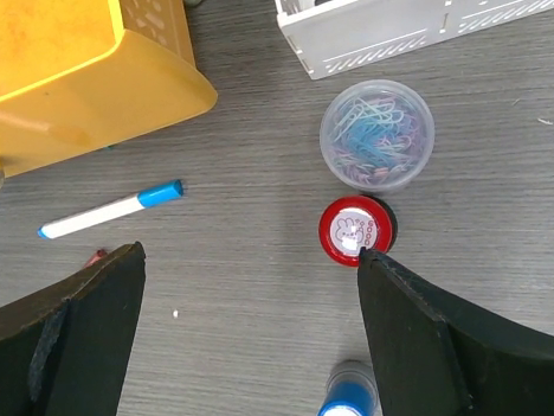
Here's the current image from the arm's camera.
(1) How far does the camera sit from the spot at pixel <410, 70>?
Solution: 29.5cm
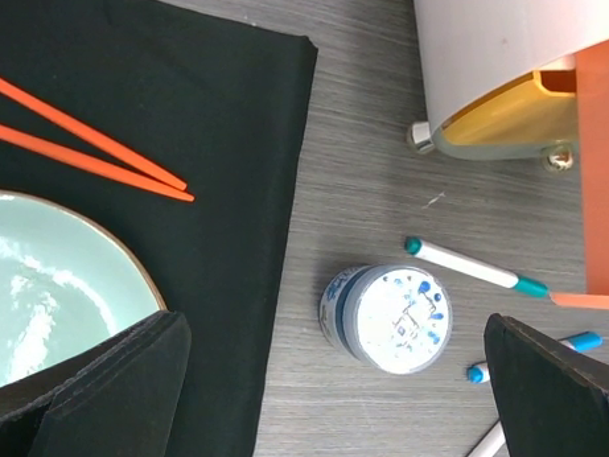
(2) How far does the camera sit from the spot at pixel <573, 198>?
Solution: 41.4cm
